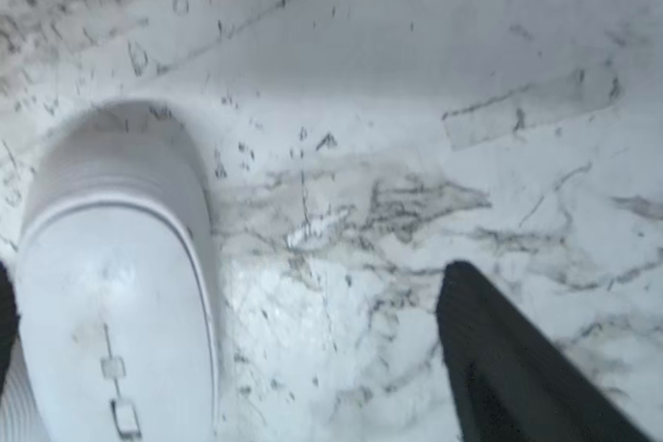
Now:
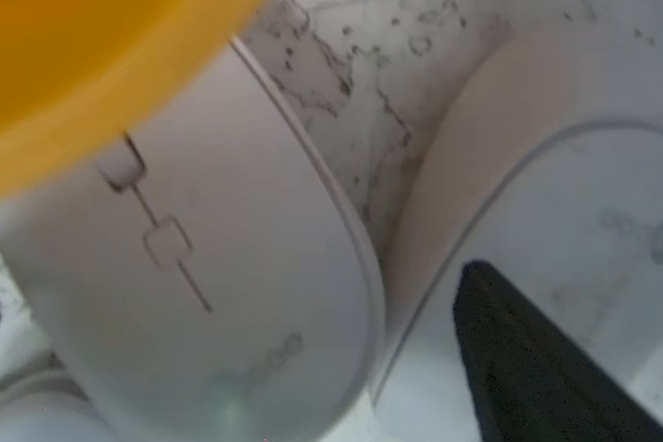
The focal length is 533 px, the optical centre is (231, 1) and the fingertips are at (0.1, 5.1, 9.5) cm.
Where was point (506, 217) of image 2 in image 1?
[26, 308]
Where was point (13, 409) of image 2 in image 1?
out of view
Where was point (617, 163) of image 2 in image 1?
[67, 243]
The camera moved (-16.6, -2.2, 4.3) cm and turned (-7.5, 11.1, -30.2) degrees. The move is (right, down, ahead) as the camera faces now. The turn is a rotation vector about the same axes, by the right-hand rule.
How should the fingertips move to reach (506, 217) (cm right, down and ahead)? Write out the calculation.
Match in image 1: (26, 308)
Lens distortion: small
Without the rotation = (26, 308) rotated by (7.5, -11.1, 30.2) degrees = (-209, 77)
Parallax in x = -209 − 506 = -715 px
Pixels from centre = -209 − 231 = -440 px
Depth = (focal length × move right − pixels from centre × move ahead) / parallax = (533 × (-16.6) − (-440) × 4.3) / (-715) = (-8847.8 − (-1892)) / (-715) = -6955.8 / (-715) = 9.7 cm
Right of the camera ≈ 5.0 cm
Down from the camera ≈ 3.7 cm
Offset = (right, down, depth) − fingertips = (5.0, 3.7, 9.7) − (0.1, 5.1, 9.5) = (4.9, -1.4, 0.2) cm
Would closing now pinch that exact spot? maybe
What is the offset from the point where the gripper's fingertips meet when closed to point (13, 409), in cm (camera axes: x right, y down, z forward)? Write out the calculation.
Match in image 1: out of view, so can't triangulate
Depth ≈ 11.1 cm
Right of the camera ≈ -4.6 cm
Down from the camera ≈ 8.0 cm
Offset = (right, down, depth) − fingertips = (-4.6, 8.0, 11.1) − (0.1, 5.1, 9.5) = (-4.7, 2.9, 1.6) cm
Would closing now pinch that exact spot? no
